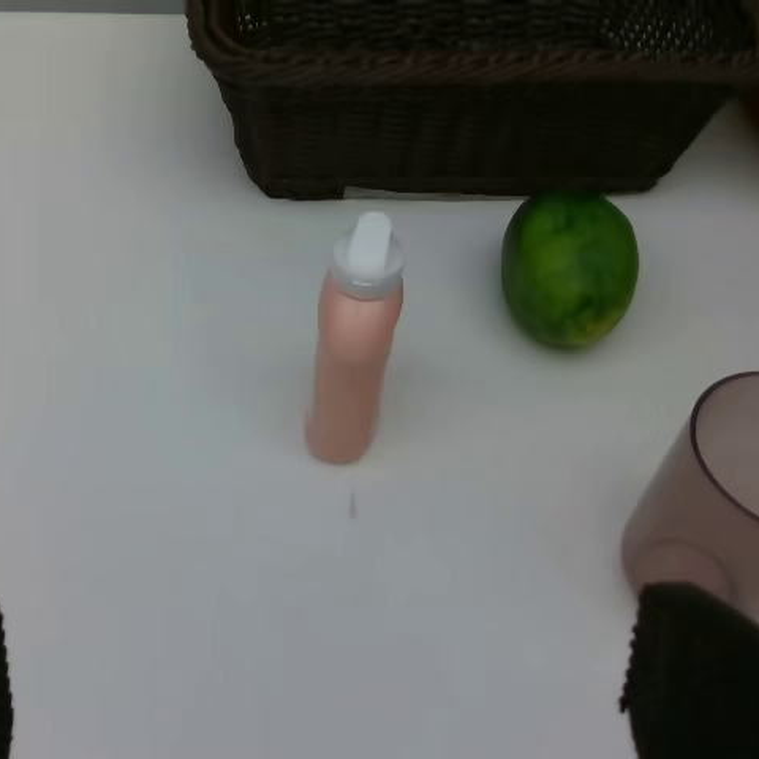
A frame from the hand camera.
Question: What's the left-right, up-down, front-back correction to get the jaws on the dark basket seen at 404,95?
Answer: 53 millimeters right, 22 millimeters up, 385 millimeters forward

Question: Distance between end-effector fingertips and the green fruit seen at 570,253?
Answer: 355 millimeters

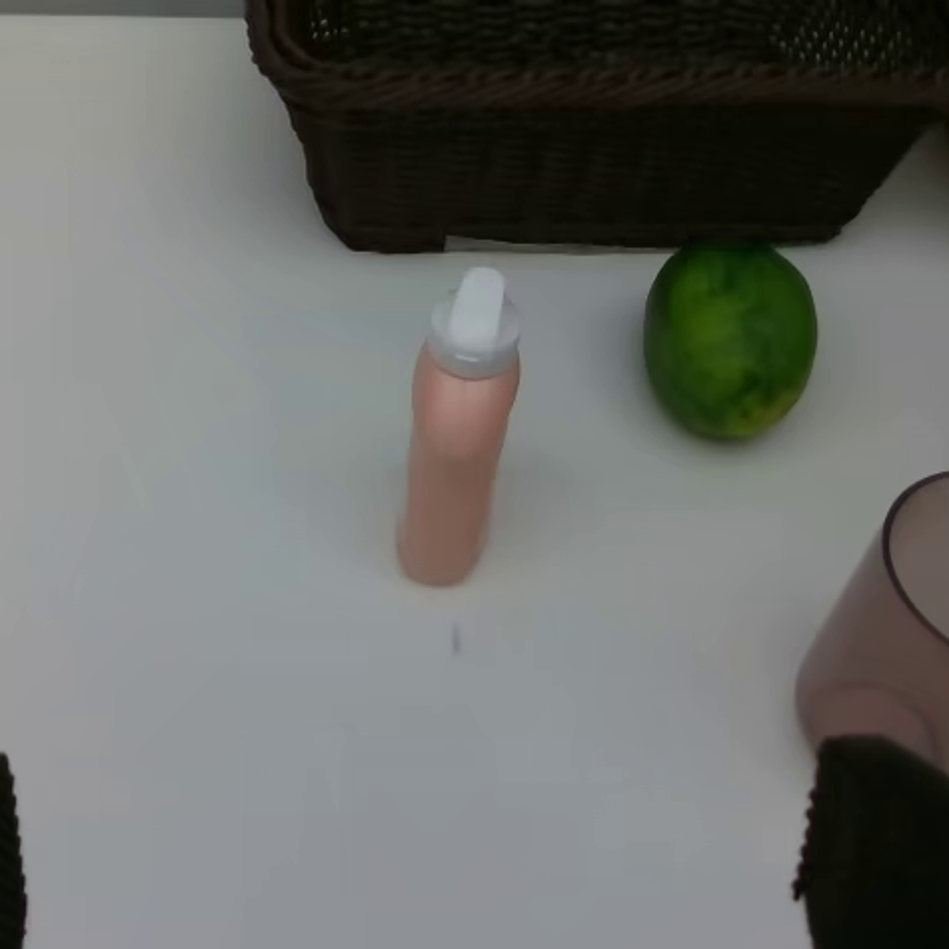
Question: What's the left-right, up-down, front-back correction to get the jaws on the dark basket seen at 516,120?
Answer: 52 millimeters right, 22 millimeters up, 385 millimeters forward

Question: Distance between end-effector fingertips and the pink bottle seen at 468,364?
Answer: 237 millimeters

